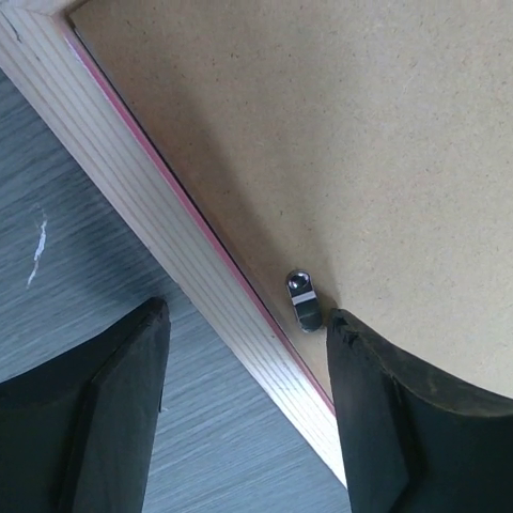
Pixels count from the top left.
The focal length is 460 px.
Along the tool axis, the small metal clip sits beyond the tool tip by 0.6 cm.
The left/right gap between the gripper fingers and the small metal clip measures 1.8 cm to the right.
